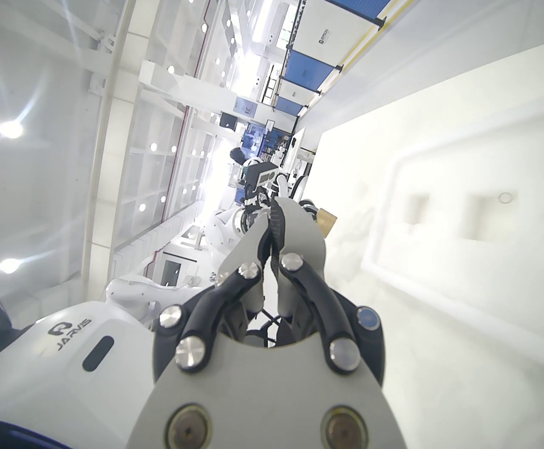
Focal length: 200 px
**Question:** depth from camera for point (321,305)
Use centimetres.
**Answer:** The camera is 7 cm from point (321,305).

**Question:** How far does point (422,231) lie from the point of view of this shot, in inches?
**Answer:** I'd estimate 10 in.

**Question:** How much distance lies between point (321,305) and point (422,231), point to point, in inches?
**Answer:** Looks like 10 in.

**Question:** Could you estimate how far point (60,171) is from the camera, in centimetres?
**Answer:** Looks like 274 cm.

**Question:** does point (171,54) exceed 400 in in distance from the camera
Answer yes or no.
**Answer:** No.

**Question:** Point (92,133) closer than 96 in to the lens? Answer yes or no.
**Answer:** No.

